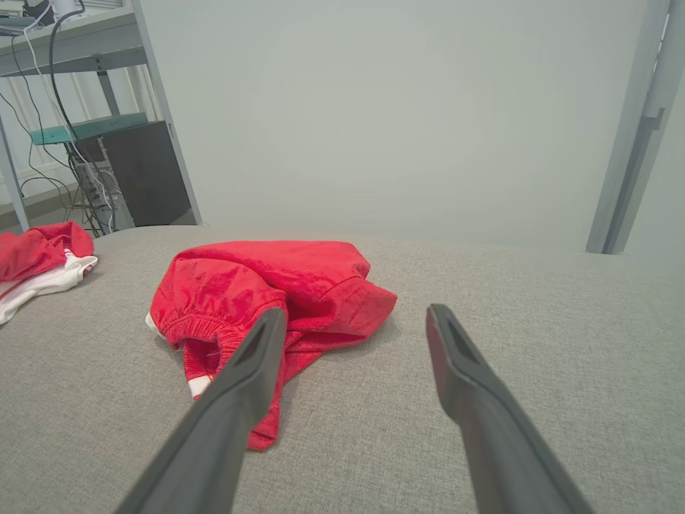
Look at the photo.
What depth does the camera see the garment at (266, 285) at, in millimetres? About 249 mm
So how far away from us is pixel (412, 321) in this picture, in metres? About 0.293 m
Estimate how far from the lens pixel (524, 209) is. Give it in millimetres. About 674 mm
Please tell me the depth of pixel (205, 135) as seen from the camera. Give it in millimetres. About 860 mm
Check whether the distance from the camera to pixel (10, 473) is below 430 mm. Yep
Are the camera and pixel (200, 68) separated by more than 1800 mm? Nope
